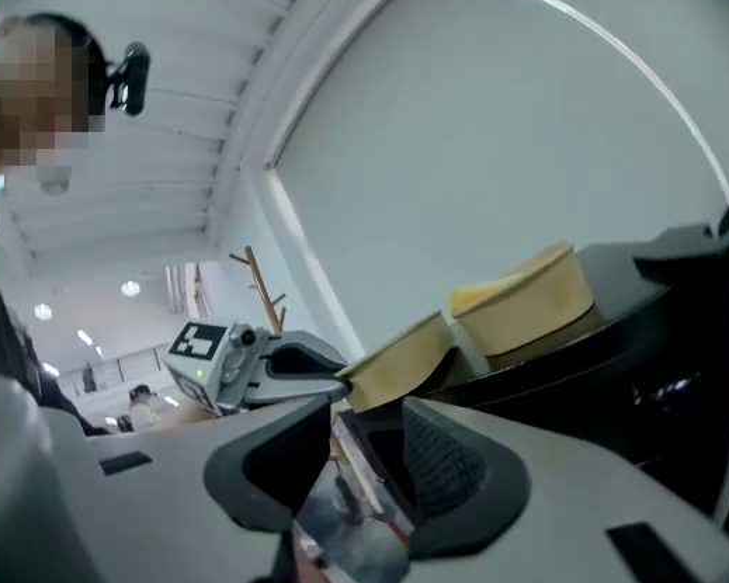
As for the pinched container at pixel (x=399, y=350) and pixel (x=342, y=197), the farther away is pixel (x=342, y=197).
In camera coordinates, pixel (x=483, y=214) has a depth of 65.6 cm.
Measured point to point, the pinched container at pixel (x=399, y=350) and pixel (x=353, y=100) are 123.3 cm apart.
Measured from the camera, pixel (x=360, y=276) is 105.7 cm away.
